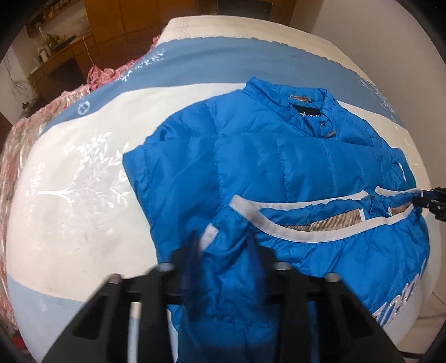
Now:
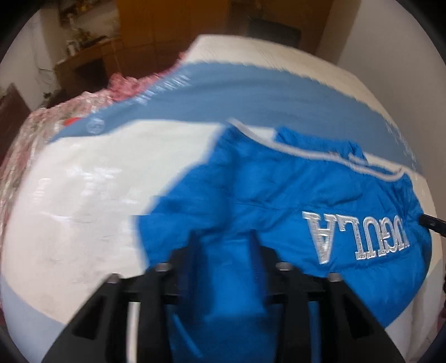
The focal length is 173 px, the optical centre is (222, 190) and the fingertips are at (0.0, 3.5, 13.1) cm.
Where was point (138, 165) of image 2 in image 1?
[128, 125]
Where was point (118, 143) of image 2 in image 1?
[108, 114]
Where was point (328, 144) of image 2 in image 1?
[297, 89]
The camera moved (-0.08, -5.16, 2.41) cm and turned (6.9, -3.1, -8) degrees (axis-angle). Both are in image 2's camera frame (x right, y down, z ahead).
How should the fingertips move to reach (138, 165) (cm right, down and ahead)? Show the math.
Same point in image 1: (128, 125)
Lens distortion: too large to triangulate
Depth by eye ≈ 20.7 cm
Right of the camera ≈ -11.1 cm
Down from the camera ≈ -3.3 cm
From the fingertips = (right, down, depth) − fingertips = (-11.1, -3.3, 20.7) − (0.0, 3.5, 13.1) = (-11.1, -6.8, 7.6) cm
Would closing now pinch that exact spot? no
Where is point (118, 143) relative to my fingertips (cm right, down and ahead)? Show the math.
Same point in image 1: (108, 114)
Lens distortion: too large to triangulate
Depth by eye ≈ 22.4 cm
Right of the camera ≈ -16.1 cm
Down from the camera ≈ -7.2 cm
From the fingertips = (right, down, depth) − fingertips = (-16.1, -7.2, 22.4) − (0.0, 3.5, 13.1) = (-16.1, -10.7, 9.3) cm
Would closing now pinch that exact spot? no
